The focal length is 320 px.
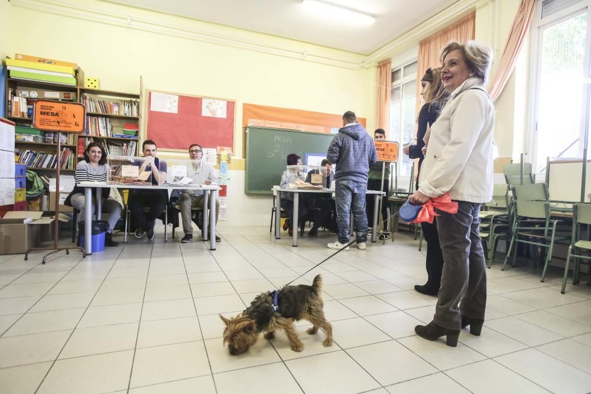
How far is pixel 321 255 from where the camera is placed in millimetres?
3492

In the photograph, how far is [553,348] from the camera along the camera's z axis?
1562 mm

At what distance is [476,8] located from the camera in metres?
4.36

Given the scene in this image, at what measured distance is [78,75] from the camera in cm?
447

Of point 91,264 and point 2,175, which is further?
point 2,175

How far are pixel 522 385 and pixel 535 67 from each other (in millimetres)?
4103

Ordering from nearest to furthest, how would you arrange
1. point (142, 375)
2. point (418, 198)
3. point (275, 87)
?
1. point (142, 375)
2. point (418, 198)
3. point (275, 87)

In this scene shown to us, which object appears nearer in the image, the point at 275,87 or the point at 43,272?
the point at 43,272

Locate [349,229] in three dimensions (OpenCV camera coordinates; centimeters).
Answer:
(68, 41, 401)

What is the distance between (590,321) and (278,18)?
17.4 feet

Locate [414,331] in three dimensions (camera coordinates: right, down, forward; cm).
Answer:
(63, 71, 168)

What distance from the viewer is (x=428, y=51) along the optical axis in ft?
17.2

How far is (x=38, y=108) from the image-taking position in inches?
114

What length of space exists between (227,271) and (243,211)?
9.97 ft

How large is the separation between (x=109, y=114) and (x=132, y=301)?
145 inches

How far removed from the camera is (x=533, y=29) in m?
3.91

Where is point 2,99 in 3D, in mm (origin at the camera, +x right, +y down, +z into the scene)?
(-3759, -1252, 4105)

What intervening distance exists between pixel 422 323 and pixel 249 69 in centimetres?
516

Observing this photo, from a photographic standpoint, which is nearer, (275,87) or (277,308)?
(277,308)

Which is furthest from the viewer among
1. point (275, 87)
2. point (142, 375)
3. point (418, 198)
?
point (275, 87)

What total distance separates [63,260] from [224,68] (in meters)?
3.95

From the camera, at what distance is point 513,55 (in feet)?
12.7

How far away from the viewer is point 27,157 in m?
4.30
